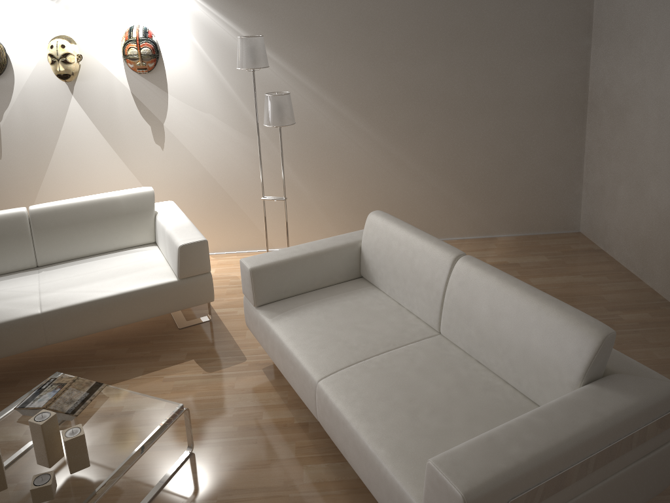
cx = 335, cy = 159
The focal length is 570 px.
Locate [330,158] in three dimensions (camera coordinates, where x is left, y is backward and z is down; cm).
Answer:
(3, -434, -1)

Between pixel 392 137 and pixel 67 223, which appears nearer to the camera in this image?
pixel 67 223

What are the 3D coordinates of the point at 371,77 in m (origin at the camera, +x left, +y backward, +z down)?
(-0.27, -4.21, -0.60)

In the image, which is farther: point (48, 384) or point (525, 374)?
point (48, 384)

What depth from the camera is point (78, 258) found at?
3511mm

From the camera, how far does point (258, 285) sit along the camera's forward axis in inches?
112

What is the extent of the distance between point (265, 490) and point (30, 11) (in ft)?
11.3

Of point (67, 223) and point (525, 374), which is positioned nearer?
point (525, 374)

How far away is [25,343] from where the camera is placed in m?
2.88

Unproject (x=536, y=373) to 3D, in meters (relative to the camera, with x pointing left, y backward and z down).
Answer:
(-0.71, -2.01, 0.75)

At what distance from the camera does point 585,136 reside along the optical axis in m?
4.40

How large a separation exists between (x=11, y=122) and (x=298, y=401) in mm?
2976

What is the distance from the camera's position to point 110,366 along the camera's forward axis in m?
3.07

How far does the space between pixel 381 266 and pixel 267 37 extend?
6.54 ft

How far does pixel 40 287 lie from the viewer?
3137 mm

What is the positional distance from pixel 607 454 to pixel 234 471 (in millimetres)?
1415

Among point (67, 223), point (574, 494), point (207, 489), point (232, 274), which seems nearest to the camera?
point (574, 494)

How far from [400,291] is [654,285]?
75.1 inches

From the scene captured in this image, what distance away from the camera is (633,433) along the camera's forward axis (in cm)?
173

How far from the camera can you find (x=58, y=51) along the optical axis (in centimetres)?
394

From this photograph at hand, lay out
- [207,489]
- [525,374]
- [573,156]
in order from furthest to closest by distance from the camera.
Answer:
[573,156], [207,489], [525,374]

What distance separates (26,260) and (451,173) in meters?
2.95

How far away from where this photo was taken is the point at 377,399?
2.10 m
